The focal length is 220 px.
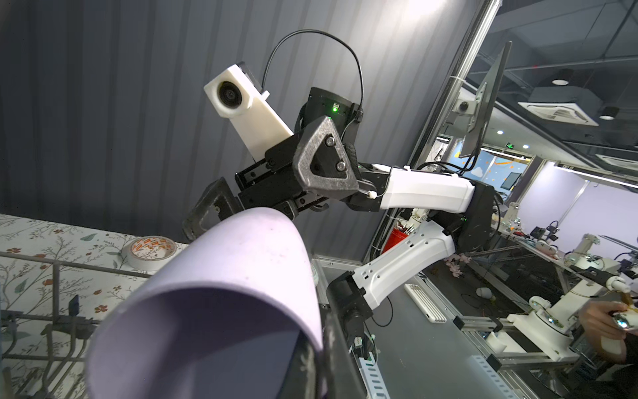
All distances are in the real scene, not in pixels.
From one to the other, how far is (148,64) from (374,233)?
75.7 centimetres

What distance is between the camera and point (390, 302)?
26.91 inches

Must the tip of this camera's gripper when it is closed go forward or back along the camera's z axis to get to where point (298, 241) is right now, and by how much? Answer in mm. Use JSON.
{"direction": "forward", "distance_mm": 27}

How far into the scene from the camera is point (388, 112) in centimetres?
64.6

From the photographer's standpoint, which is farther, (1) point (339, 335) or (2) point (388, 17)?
(2) point (388, 17)

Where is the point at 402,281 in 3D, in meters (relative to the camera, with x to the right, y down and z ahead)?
(0.161, 0.147, 0.431)

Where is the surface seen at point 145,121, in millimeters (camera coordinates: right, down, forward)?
(-395, -165, 508)

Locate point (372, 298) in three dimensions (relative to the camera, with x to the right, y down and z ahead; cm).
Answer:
(10.0, 17.3, 41.8)

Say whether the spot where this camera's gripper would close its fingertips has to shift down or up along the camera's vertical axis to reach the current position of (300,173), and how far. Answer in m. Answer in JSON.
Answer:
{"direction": "up", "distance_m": 0.066}

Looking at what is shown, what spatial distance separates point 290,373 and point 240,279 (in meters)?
0.029

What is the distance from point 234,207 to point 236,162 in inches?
15.72

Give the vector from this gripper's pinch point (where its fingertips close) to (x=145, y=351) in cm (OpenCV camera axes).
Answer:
(-6.3, 0.1, -1.2)

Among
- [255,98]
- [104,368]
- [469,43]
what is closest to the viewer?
[104,368]

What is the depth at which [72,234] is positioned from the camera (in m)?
0.487

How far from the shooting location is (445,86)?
25.64 inches

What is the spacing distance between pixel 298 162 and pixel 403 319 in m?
0.652

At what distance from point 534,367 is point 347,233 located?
2.125 ft

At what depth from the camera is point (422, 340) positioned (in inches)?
23.17

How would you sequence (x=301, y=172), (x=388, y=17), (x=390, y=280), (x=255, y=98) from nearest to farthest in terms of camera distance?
(x=301, y=172)
(x=255, y=98)
(x=390, y=280)
(x=388, y=17)

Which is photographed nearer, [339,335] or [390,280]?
[339,335]

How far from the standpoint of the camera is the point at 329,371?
0.065m

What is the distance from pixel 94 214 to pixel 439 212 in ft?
2.618

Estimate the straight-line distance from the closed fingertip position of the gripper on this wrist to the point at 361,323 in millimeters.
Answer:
363

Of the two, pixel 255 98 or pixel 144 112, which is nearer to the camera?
pixel 255 98

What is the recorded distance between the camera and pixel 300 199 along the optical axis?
0.234 meters

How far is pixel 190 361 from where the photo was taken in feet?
0.320

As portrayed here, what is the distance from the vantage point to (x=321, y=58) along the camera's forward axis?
54.8cm
